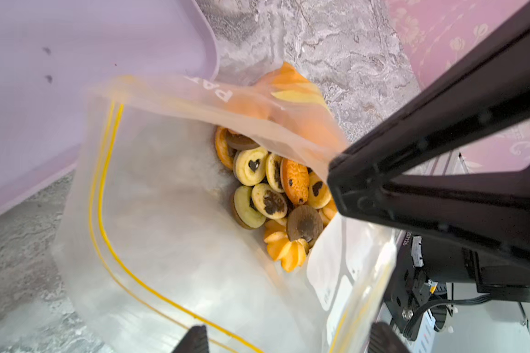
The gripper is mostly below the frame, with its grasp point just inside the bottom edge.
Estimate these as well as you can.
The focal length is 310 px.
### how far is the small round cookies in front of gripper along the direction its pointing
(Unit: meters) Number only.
0.130

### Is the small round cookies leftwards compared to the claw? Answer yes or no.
Yes.

